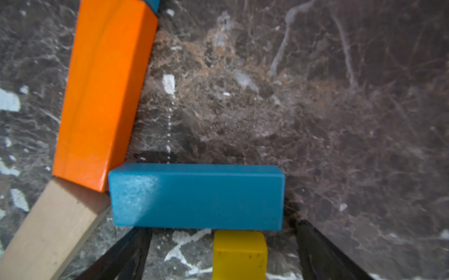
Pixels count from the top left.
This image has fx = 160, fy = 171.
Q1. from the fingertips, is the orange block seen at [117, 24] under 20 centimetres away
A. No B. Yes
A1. B

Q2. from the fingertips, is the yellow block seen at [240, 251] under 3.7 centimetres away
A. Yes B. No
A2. A

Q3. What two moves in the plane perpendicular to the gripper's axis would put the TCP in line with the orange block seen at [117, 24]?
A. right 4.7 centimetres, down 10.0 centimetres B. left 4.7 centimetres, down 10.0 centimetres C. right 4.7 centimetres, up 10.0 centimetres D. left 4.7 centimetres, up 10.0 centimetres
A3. D

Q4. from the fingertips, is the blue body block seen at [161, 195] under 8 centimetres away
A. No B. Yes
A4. B

